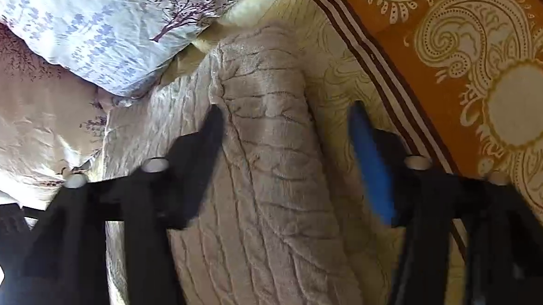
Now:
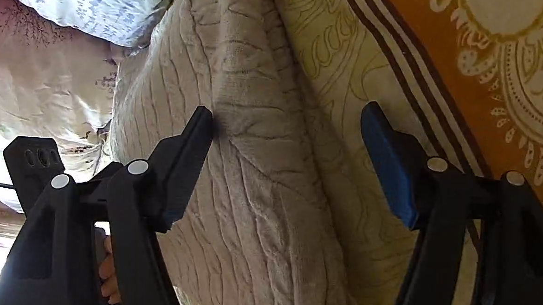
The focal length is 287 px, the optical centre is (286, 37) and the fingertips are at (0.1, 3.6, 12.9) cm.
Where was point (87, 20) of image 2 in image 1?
[81, 65]
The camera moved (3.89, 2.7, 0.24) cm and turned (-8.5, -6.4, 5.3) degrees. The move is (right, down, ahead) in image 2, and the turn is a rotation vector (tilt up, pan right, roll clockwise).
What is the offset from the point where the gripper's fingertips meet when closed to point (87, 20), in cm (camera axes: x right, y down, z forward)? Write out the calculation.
Match in image 1: (81, 65)
Lens distortion: too large to triangulate
Depth by eye ≈ 24.7 cm
Right of the camera ≈ -20.8 cm
Down from the camera ≈ -1.7 cm
From the fingertips = (right, down, depth) - fingertips = (-20.8, -1.7, 24.7) - (0.1, 3.6, 12.9) = (-20.9, -5.3, 11.8) cm
Between the fingers? no
